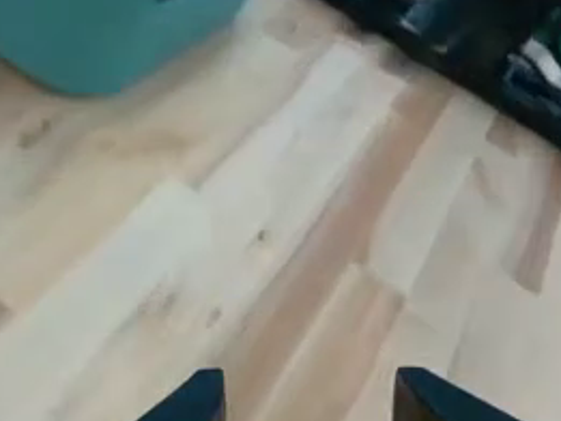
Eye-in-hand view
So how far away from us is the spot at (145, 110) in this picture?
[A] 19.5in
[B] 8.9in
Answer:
A
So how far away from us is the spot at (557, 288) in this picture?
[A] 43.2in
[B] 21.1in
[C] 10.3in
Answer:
B
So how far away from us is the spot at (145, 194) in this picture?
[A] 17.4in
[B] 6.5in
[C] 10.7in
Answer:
A
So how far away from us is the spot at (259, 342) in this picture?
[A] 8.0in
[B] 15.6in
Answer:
B
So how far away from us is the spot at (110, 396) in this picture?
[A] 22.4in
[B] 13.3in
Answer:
B
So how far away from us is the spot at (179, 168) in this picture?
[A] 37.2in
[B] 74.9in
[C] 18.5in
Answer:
C
